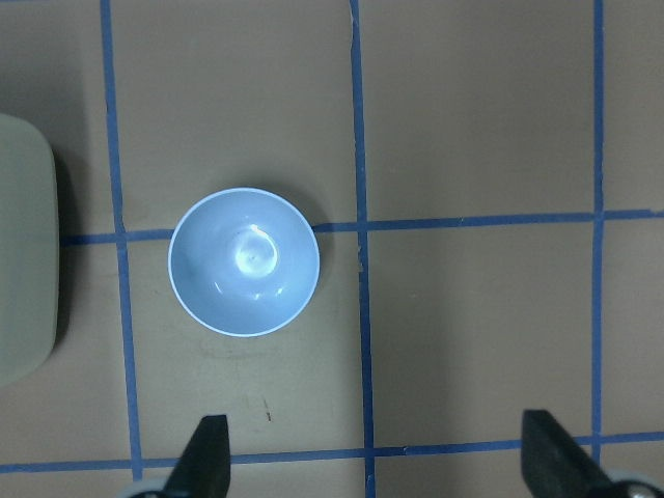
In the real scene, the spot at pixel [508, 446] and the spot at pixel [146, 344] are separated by 39.9 cm, point to point.
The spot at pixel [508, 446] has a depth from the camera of 52.2 cm.
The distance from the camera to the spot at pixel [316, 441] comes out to 52.4 cm.
